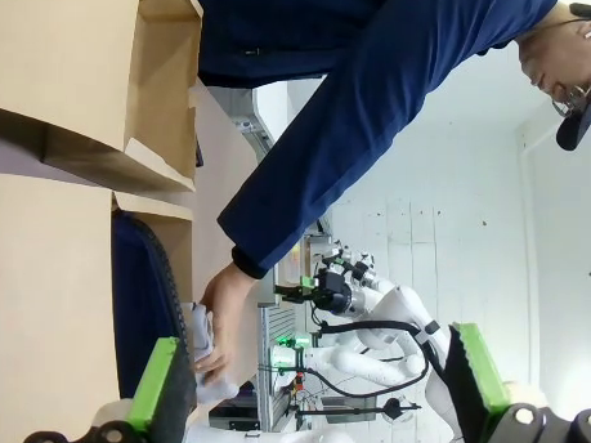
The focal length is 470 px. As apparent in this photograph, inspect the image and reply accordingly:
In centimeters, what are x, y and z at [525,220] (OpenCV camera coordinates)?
(192.8, 0.0, 358.6)

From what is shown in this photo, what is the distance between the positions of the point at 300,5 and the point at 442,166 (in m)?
3.395

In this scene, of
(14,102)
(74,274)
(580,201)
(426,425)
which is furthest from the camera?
(426,425)

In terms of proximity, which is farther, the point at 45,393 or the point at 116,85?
the point at 116,85

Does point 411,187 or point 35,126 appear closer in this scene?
point 35,126

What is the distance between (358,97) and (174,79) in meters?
0.227

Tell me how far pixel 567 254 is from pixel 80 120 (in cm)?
330.1

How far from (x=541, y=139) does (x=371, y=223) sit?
155.0 centimetres

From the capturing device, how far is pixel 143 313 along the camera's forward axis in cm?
42.1

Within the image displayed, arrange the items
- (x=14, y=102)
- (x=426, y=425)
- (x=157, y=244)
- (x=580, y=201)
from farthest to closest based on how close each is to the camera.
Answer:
1. (x=426, y=425)
2. (x=580, y=201)
3. (x=157, y=244)
4. (x=14, y=102)

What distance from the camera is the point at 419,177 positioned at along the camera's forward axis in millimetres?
3786

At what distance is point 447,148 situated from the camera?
380.6cm

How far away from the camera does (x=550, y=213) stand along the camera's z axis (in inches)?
123.94

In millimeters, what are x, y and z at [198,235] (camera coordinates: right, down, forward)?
(-165, 23, 785)

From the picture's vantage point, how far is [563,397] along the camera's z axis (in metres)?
2.743

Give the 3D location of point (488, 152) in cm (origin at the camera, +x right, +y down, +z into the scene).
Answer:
(166.2, -59.2, 375.9)

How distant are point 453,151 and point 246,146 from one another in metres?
3.064

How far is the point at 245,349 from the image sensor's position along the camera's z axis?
41.42 inches

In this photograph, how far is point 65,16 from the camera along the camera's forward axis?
283 mm

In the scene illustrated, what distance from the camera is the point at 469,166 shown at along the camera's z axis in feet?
12.312

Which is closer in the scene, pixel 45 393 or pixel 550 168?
pixel 45 393

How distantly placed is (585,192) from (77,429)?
10.245 feet

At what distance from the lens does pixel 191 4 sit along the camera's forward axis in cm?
51.8
